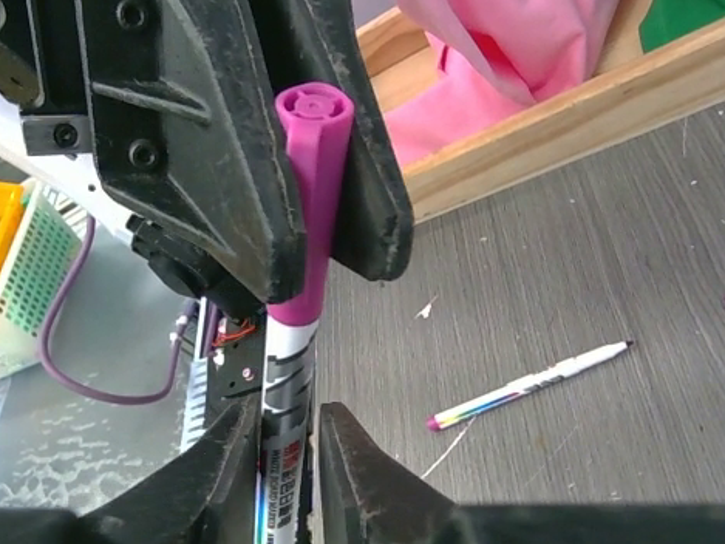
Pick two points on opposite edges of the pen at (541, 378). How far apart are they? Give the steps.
Real size ≈ 13.1 cm
Opposite edges: (429, 426), (631, 341)
Size in pixels = sqrt((631 - 429)^2 + (426 - 341)^2) = 219 px
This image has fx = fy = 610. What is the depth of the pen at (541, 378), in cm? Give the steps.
Distance from the camera = focal length * real size / size in pixels = 610 * 13.1 / 219 = 36.5 cm
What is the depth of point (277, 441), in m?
0.134
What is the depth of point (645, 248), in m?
0.379
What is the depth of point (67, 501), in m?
0.597
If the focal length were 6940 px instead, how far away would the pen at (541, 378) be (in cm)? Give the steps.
Distance from the camera = focal length * real size / size in pixels = 6940 * 13.1 / 219 = 415.1 cm
